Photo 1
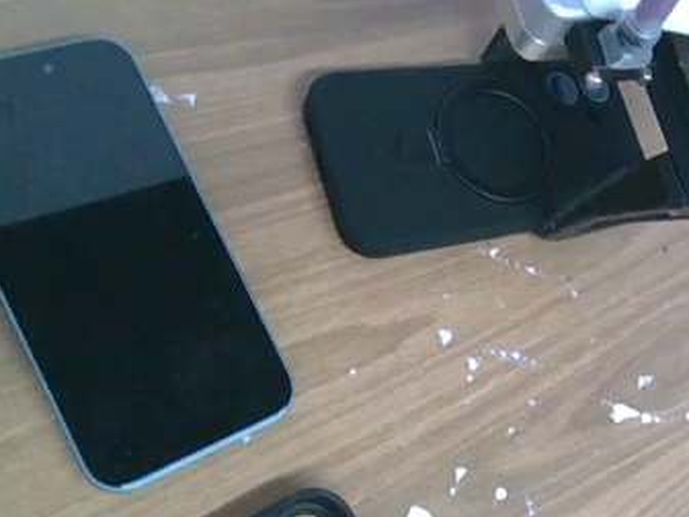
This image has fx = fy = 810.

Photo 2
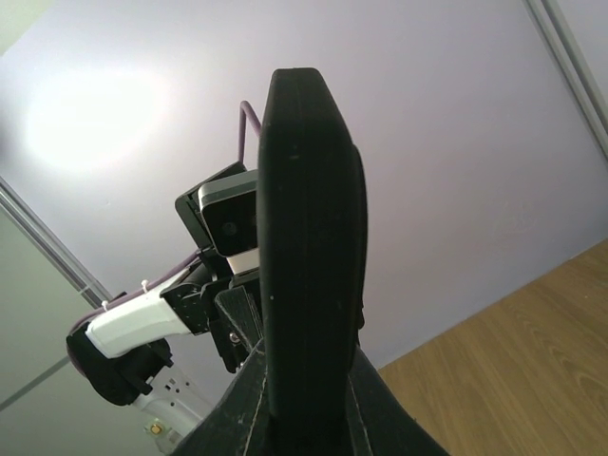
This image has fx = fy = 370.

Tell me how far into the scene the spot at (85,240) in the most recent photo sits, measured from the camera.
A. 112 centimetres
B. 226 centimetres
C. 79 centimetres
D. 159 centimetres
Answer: C. 79 centimetres
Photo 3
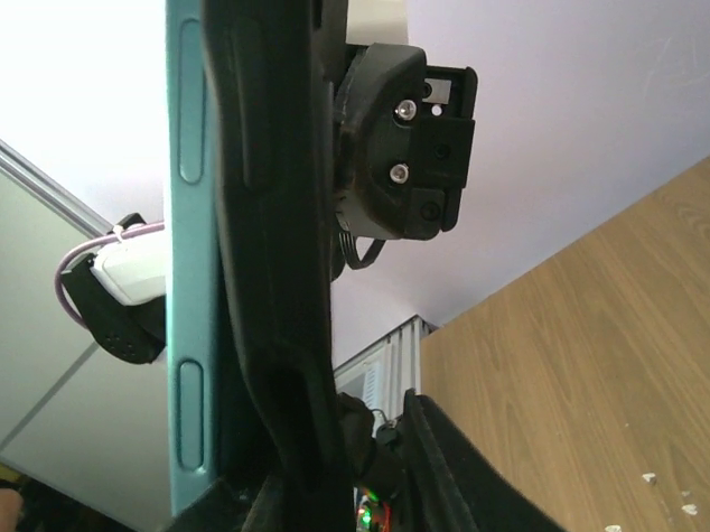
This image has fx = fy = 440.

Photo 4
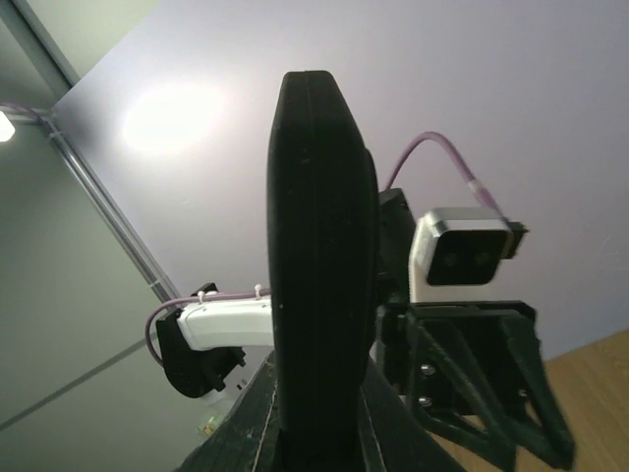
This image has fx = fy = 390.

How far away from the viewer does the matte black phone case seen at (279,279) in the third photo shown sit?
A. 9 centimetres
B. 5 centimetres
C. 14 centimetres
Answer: B. 5 centimetres
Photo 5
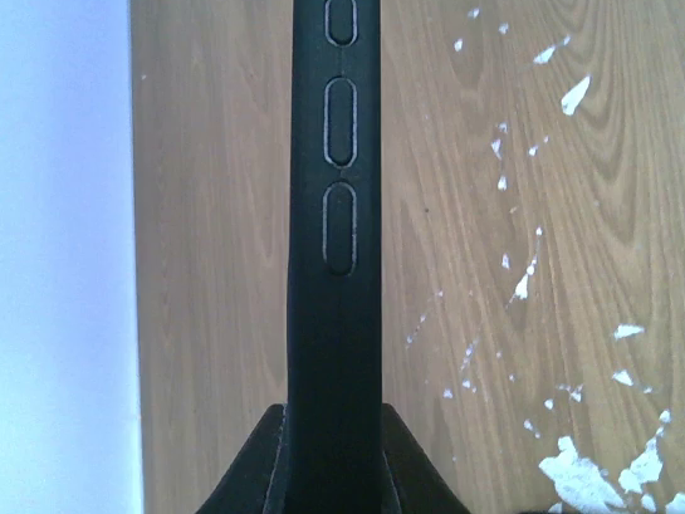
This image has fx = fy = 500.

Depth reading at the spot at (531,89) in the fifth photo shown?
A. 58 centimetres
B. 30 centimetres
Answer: B. 30 centimetres
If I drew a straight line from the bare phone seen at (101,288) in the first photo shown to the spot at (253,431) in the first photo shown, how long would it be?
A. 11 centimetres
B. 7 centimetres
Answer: B. 7 centimetres
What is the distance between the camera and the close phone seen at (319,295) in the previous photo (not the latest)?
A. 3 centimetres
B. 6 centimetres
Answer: B. 6 centimetres
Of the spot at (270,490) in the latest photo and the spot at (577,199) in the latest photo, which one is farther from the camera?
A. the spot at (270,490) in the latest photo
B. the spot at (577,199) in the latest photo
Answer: B. the spot at (577,199) in the latest photo
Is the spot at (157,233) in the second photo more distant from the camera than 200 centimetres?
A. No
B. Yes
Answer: A. No
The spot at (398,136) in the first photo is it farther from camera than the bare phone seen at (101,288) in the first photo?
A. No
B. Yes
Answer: B. Yes
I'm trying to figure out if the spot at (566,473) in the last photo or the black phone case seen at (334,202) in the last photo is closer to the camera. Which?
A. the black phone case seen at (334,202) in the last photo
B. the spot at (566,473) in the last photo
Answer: A. the black phone case seen at (334,202) in the last photo
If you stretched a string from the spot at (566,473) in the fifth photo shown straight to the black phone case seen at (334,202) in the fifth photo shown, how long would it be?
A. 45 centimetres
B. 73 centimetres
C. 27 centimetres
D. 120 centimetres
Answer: C. 27 centimetres
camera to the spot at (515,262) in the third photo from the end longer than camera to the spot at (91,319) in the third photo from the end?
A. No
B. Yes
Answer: B. Yes
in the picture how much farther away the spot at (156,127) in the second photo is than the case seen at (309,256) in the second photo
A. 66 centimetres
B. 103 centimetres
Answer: A. 66 centimetres
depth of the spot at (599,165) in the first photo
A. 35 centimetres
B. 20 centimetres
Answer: A. 35 centimetres
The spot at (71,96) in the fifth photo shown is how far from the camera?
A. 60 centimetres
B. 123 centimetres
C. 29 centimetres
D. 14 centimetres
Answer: A. 60 centimetres
